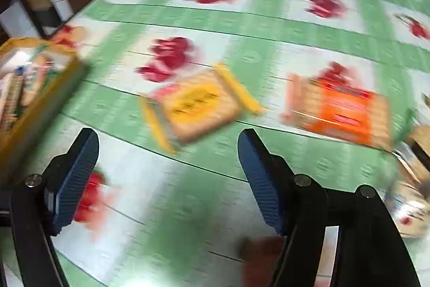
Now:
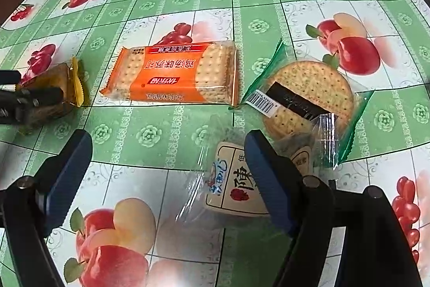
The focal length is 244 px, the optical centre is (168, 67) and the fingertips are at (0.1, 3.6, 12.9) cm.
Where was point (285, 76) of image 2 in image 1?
[419, 137]
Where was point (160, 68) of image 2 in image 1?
[339, 106]
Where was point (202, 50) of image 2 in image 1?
[369, 99]
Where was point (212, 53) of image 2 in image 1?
[377, 104]
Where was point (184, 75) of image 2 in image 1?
[360, 119]
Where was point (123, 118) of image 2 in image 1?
[296, 146]
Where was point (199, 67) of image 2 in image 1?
[369, 114]
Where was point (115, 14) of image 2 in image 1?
[262, 29]
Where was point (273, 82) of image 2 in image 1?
[413, 140]
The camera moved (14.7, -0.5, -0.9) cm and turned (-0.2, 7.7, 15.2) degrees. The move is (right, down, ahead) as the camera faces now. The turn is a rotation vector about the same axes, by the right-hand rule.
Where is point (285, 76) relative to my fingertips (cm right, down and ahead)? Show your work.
Same point in image 1: (419, 137)
Lens distortion: too large to triangulate
Depth ≈ 17.7 cm
Right of the camera ≈ 9.3 cm
Down from the camera ≈ 0.7 cm
From the fingertips = (right, down, depth) - fingertips = (9.3, 0.7, 17.7) - (0.1, 3.6, 12.9) = (9.2, -2.9, 4.8) cm
If I closed now, would that point be between the fingertips? no
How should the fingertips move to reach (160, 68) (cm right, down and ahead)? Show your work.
Same point in image 1: (339, 106)
Lens distortion: too large to triangulate
Depth ≈ 21.4 cm
Right of the camera = (x - centre x) · depth / focal length = (160 - 168) · 21.4 / 244 = -0.7 cm
Down from the camera = (y - centre y) · depth / focal length = (68 - 67) · 21.4 / 244 = 0.1 cm
From the fingertips = (right, down, depth) - fingertips = (-0.7, 0.1, 21.4) - (0.1, 3.6, 12.9) = (-0.8, -3.5, 8.5) cm
If I closed now, would that point be between the fingertips? no
